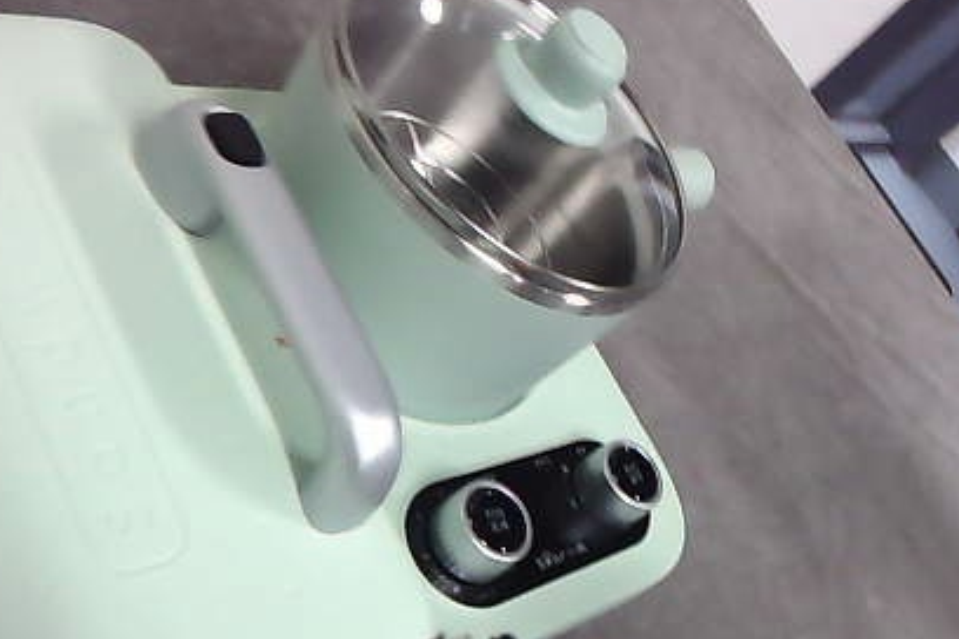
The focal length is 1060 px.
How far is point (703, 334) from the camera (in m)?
0.666
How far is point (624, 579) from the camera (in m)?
0.426
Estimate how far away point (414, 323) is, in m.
0.365
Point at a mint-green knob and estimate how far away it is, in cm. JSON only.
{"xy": [560, 76], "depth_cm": 36.3}
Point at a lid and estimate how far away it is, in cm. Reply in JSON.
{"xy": [560, 132], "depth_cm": 36.5}
